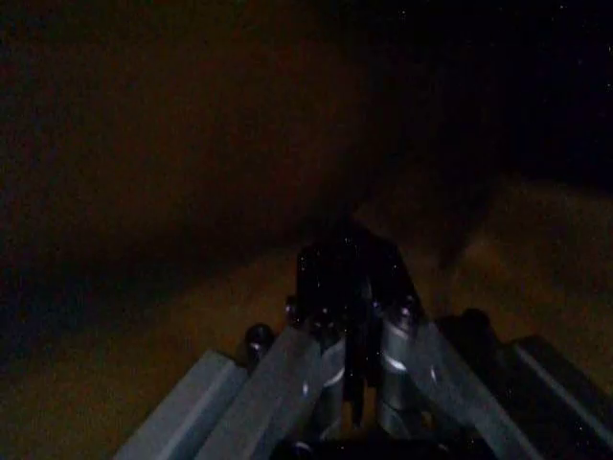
Q: Not the pixel distance, the real one: how far is the spot at pixel (407,373) from the spot at pixel (468,354)? Give it in millimeters. Return JSON.
A: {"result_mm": 22}
Q: Not the pixel distance, the real one: how far is the spot at pixel (259,407) from the spot at pixel (278,365)? Give it in millimeters. Return JSON.
A: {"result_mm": 11}
Q: Not the pixel distance, the real one: how far is the spot at pixel (336,185) from the spot at pixel (238,420)? Give it in millimeters. Return JSON.
A: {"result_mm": 112}
Q: How much farther than the spot at pixel (259,407) is the spot at pixel (407,373) from the camera? Give it in millimeters. Return JSON.
A: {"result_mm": 26}
Q: distance from camera to the spot at pixel (336,185)? Give it in millimeters. Return JSON.
A: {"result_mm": 161}
Q: Camera-to-spot at pixel (238,420) range? Give it in millimeters. Return JSON.
A: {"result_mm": 64}
